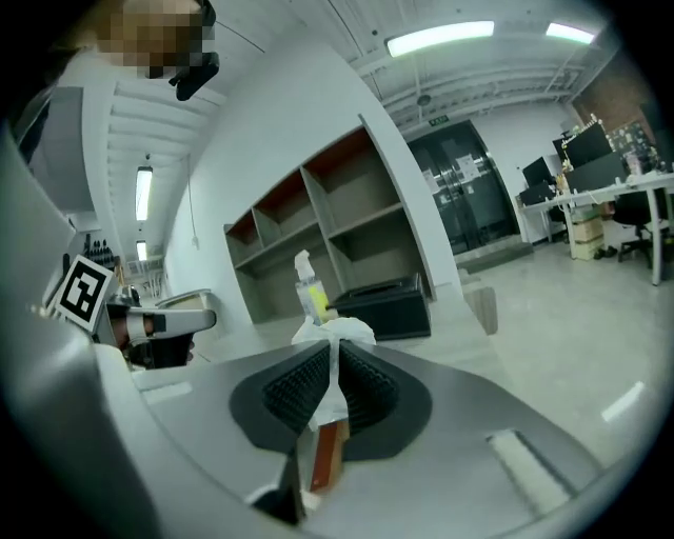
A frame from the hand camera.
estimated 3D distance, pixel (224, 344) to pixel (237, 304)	59 centimetres.
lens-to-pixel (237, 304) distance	109 centimetres.
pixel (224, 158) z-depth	92 centimetres.
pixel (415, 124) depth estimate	201 centimetres.
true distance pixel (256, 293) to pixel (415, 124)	332 centimetres.
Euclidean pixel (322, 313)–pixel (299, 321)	30 centimetres.
